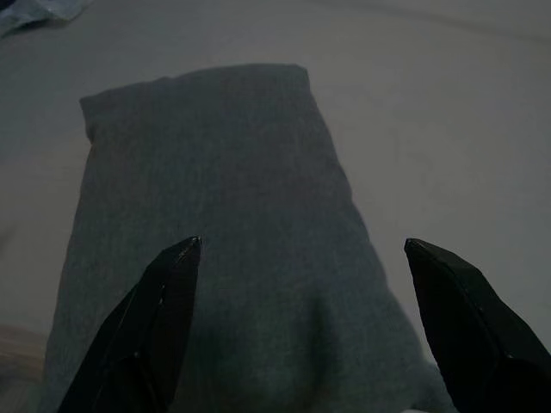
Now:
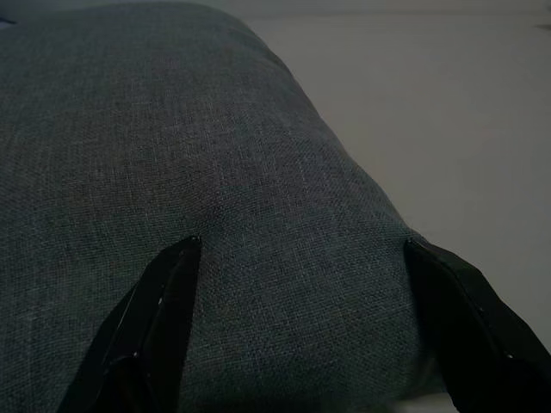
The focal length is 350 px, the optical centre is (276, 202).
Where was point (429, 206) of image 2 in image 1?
hidden
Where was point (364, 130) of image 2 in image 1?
[396, 185]
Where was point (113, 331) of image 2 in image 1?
on the gripper
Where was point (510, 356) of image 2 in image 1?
on the gripper
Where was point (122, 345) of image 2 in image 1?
on the gripper
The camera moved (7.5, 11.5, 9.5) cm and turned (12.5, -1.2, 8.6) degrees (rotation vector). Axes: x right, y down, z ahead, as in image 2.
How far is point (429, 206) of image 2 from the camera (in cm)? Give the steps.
Same point in image 1: hidden, so can't triangulate
Estimated depth ≈ 22.7 cm
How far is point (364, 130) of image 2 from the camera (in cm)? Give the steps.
Same point in image 1: (396, 185)
Lens distortion: small
Corrected for the turn = (396, 185) rotated by (-12.5, 1.2, -8.6) degrees = (407, 243)
Parallax in y = 243 - 130 = 113 px
Pixels from centre = 243 - 202 = 41 px
Depth = (focal length × move down - pixels from centre × move ahead) / parallax = (350 × 11.5 - 41 × 9.5) / 113 = (4025 - 389.5) / 113 = 3635.5 / 113 = 32.2 cm
